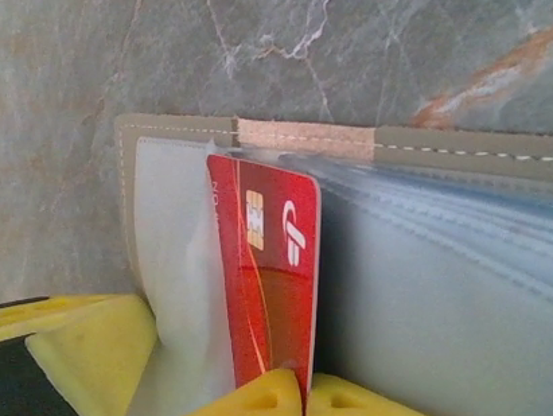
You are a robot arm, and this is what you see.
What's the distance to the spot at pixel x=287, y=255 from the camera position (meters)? 0.095 m
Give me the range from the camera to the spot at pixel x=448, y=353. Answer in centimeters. 7.8 cm
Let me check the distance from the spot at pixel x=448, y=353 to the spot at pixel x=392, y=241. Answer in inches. 0.8 in
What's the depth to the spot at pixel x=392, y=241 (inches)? 3.3 in
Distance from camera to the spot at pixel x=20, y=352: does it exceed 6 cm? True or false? True
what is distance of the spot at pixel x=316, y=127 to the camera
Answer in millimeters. 100 mm
